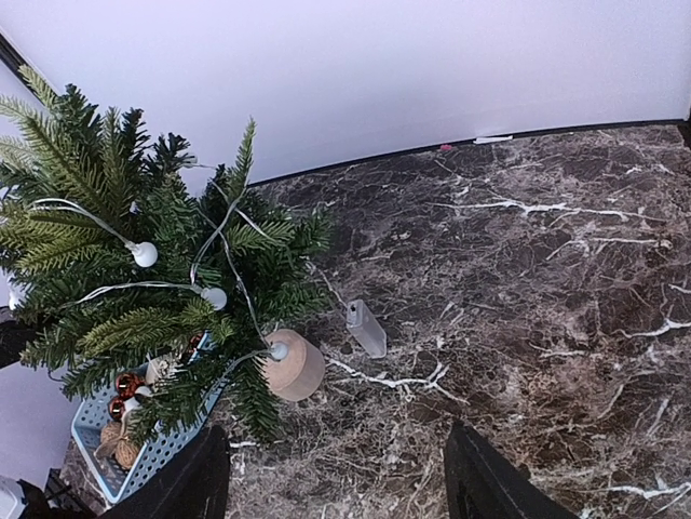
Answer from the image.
am i left of the tree near column 78, row 156

no

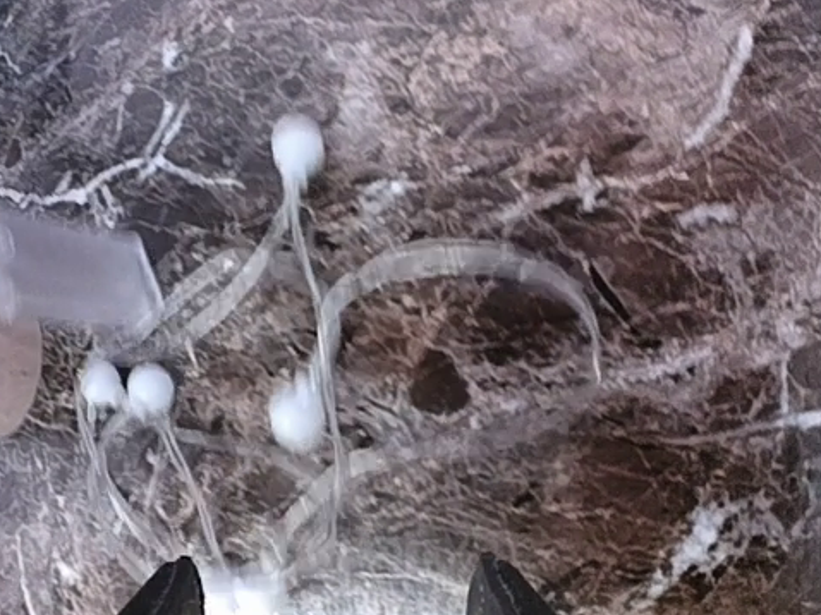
am i left of the white bulb near column 297, row 133

no

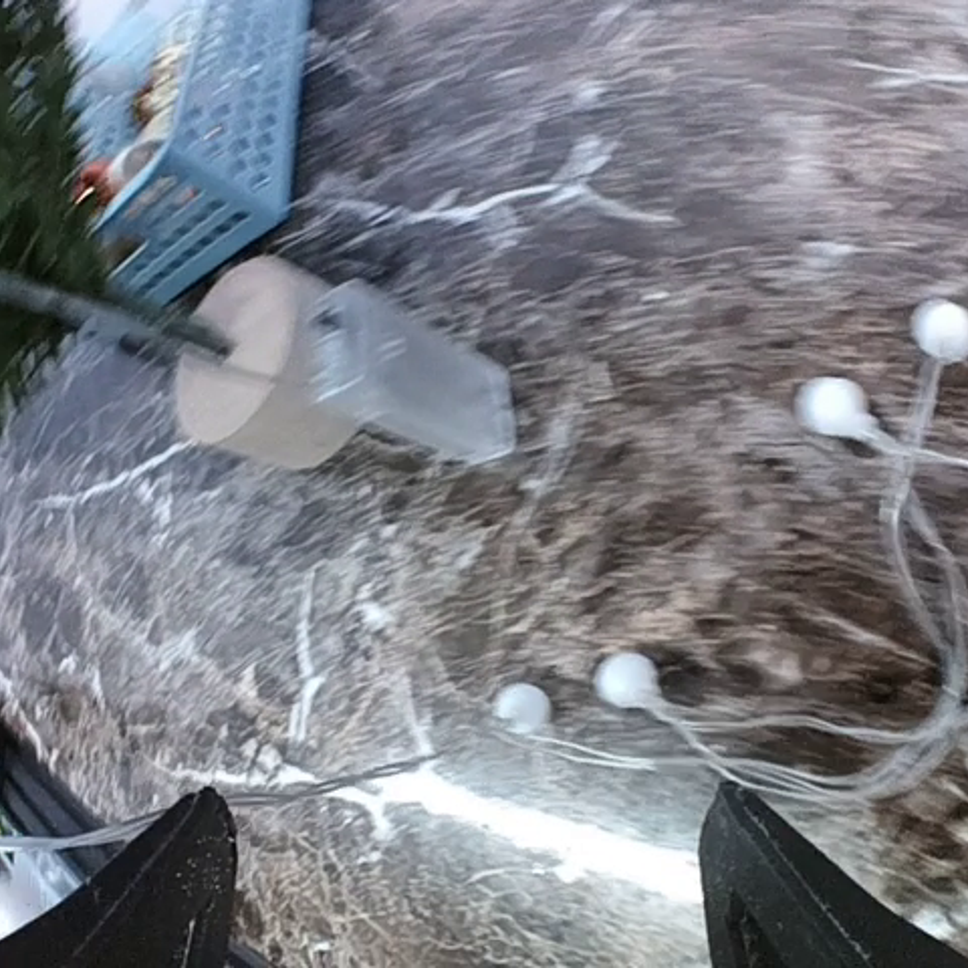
am i left of the white bulb near column 948, row 333

yes

